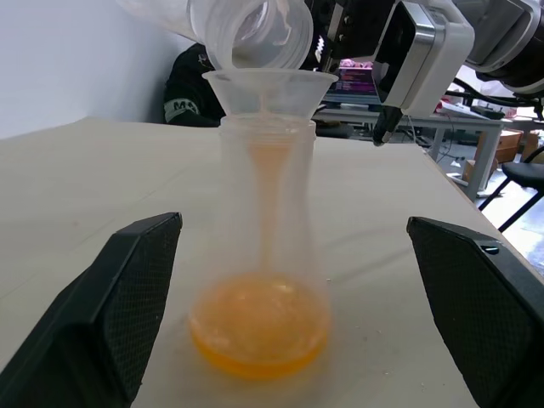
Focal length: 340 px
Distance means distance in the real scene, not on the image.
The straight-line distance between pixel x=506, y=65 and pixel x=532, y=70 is 19 millimeters.
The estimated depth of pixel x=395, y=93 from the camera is 164 millimeters.
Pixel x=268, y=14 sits 167 millimeters from the camera.
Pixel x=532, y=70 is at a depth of 257 millimeters.
